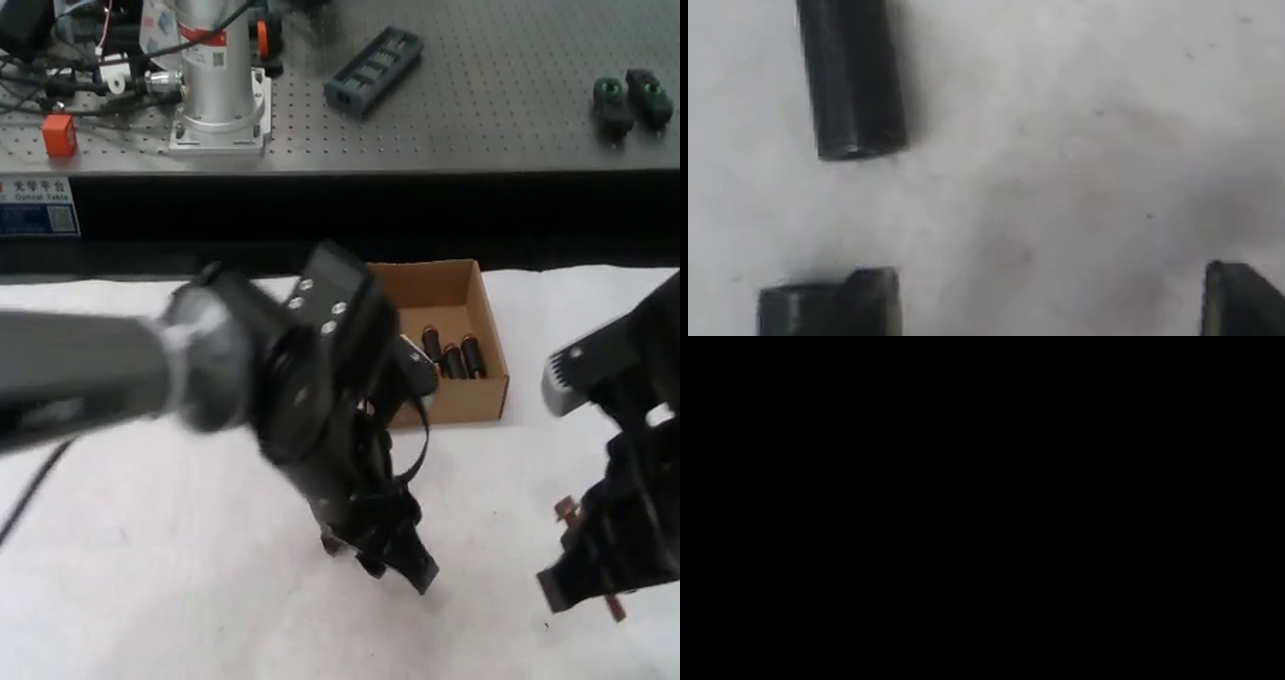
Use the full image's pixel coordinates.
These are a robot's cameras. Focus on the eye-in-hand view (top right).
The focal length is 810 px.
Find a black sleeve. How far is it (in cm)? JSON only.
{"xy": [851, 68], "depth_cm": 13.4}
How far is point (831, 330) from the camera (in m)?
0.094
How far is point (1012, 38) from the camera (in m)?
0.147
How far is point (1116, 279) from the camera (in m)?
0.146
